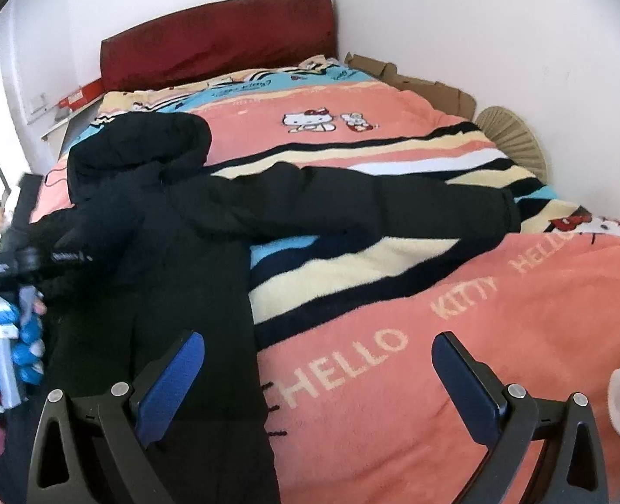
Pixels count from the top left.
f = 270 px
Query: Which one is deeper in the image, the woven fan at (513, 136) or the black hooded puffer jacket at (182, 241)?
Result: woven fan
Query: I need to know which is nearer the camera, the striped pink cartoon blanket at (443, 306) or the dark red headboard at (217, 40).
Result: striped pink cartoon blanket
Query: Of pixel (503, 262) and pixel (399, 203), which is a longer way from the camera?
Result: pixel (399, 203)
